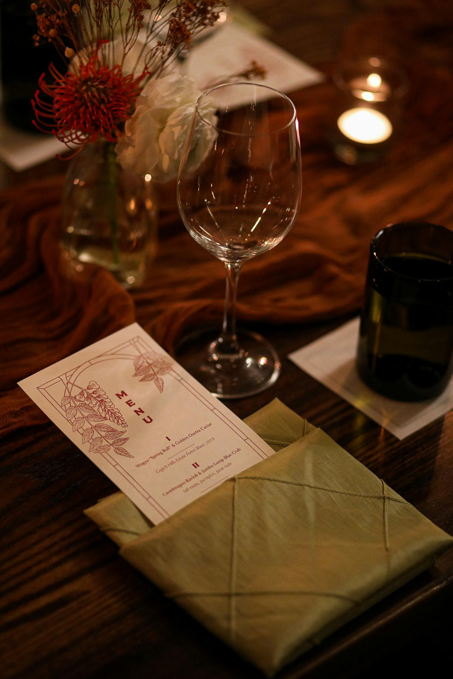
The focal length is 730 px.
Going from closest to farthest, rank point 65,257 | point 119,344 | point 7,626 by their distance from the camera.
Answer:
point 7,626 < point 119,344 < point 65,257

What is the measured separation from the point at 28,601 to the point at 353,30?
1.07 m

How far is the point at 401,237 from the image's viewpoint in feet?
2.29

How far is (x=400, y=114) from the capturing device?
3.36ft

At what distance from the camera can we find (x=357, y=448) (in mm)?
652

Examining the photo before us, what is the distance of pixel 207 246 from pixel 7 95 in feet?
1.64

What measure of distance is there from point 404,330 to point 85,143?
0.33 metres

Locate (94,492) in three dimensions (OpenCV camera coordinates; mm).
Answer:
(-107, 124, 591)

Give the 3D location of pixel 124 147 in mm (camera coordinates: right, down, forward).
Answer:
(-91, -172, 656)

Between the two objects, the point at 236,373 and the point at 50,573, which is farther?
the point at 236,373

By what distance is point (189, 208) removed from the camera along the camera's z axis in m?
0.63

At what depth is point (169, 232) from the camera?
0.91 meters

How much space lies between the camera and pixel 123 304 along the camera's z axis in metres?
0.73

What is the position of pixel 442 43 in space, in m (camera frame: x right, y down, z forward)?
(0.37, -0.51, 1.28)

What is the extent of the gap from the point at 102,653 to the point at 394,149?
819 mm

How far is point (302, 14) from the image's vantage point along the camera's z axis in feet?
4.27

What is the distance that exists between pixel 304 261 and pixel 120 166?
246 mm

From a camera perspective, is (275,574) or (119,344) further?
(119,344)

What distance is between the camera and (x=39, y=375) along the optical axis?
0.65 m

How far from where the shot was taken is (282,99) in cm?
62

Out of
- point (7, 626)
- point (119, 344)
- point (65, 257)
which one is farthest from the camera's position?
point (65, 257)

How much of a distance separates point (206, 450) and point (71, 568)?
143mm

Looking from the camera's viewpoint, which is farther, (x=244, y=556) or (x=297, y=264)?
(x=297, y=264)
